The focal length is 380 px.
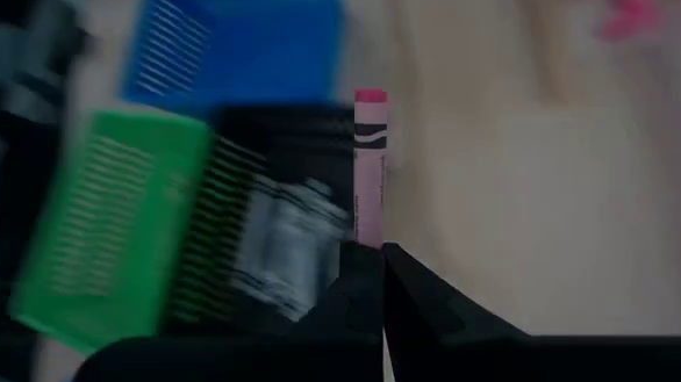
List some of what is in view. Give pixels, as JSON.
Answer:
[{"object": "pink crayon", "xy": [370, 165]}]

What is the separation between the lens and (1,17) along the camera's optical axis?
45.9 centimetres

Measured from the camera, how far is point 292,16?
11.82 inches

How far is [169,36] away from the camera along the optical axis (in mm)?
293

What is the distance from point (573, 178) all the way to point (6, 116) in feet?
1.739

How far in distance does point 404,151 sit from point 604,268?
12.6 cm

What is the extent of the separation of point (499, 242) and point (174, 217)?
18.7 centimetres

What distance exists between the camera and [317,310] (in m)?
0.067

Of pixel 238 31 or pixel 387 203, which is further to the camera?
pixel 238 31

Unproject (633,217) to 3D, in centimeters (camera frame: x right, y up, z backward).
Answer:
(15.1, -1.4, -19.0)

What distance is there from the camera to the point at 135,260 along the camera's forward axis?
296mm

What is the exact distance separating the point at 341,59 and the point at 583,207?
0.184m

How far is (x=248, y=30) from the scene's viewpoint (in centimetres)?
31.2

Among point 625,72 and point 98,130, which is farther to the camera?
point 98,130

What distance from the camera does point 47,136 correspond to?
376 mm

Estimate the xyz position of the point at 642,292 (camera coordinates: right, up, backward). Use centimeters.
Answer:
(14.8, -5.0, -18.2)

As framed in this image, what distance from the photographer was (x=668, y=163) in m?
0.190

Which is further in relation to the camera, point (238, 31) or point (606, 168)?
point (238, 31)
